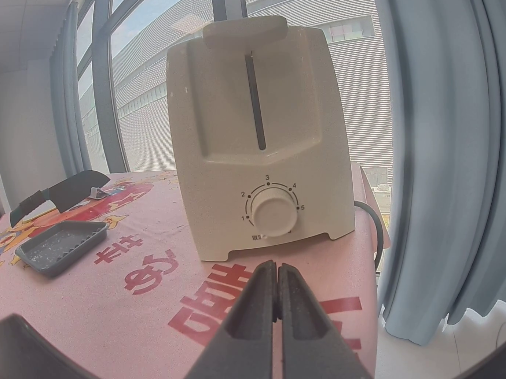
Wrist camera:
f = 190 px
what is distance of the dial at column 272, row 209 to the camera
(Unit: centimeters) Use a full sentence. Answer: Along the camera's viewing axis, the dial at column 272, row 209 is 12 centimeters out.
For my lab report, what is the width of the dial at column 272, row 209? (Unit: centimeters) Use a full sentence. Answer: The width of the dial at column 272, row 209 is 3 centimeters.
